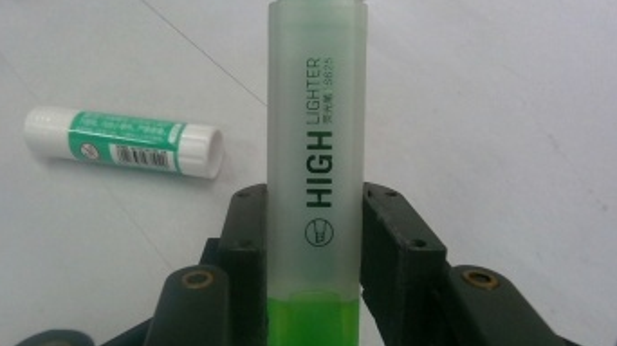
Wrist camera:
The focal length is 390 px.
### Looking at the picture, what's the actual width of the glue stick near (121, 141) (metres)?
0.024

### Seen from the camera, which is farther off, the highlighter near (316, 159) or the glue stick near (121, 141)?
glue stick

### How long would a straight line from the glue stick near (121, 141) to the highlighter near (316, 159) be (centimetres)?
13.2

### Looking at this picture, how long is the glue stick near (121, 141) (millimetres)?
97

